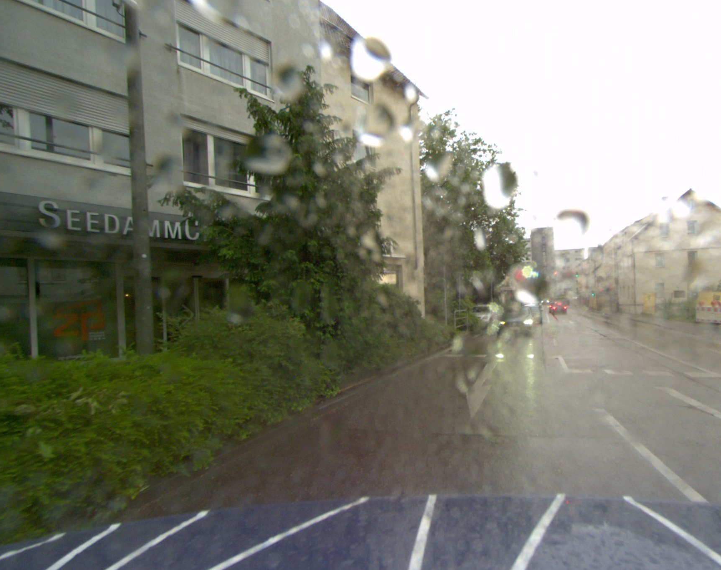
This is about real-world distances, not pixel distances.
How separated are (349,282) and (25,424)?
4.55m

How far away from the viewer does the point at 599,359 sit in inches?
396

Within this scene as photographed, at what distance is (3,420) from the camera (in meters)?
3.17

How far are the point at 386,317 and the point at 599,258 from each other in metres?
64.1

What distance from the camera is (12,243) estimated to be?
25.3ft

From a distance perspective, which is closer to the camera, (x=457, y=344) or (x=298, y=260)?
(x=298, y=260)

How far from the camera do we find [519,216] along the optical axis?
3190 cm

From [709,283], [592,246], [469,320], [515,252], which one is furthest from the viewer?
[592,246]

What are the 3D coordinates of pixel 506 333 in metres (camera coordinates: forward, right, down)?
(20.29, 8.37, 2.73)

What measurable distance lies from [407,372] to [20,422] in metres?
7.01

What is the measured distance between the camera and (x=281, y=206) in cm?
658

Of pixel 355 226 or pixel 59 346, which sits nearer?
pixel 355 226

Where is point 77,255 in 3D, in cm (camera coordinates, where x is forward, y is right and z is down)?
(1011, -620, -64)

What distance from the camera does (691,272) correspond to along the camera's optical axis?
99.6 ft

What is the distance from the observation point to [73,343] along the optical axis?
1038cm

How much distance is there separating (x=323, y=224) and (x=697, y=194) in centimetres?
4065

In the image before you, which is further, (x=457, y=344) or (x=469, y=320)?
(x=469, y=320)

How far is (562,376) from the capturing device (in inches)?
311

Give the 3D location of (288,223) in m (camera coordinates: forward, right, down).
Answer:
(6.76, -1.09, -1.01)

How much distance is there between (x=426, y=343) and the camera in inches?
443

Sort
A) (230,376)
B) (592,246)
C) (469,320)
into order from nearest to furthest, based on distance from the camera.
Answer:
(230,376)
(469,320)
(592,246)

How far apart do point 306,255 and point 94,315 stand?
693cm

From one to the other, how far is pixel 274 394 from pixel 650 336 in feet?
129
